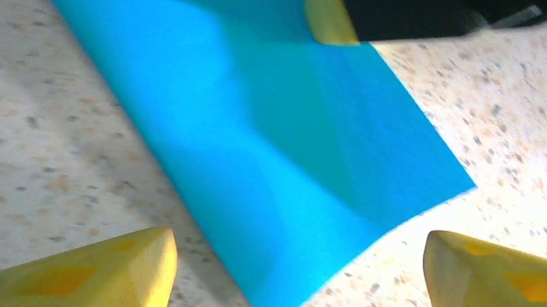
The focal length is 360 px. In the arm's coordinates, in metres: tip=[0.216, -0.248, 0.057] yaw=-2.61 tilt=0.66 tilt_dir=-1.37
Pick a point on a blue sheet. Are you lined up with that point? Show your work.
Blue sheet: pixel (297, 151)
Going straight down, the gripper lands at: (271, 224)
Gap right in the picture ≈ 0.010 m
Gap up in the picture ≈ 0.029 m
Picture right, in the arm's axes = (cos(yaw), sin(yaw)) = (cos(-2.61), sin(-2.61)) = (-0.862, -0.507)
Picture up, in the arm's axes = (-sin(yaw), cos(yaw)) = (0.507, -0.862)
Move = gap right · picture right + gap up · picture up = 0.010 · (-0.862, -0.507) + 0.029 · (0.507, -0.862) = (0.006, -0.030) m
Goal = tip + move = (0.216, -0.248) + (0.006, -0.030) = (0.222, -0.278) m
Distance to move = √(0.006² + (-0.030)²) = 0.031 m
Lined up (within 0.02 m)? 0.031 ≥ 0.02, so no
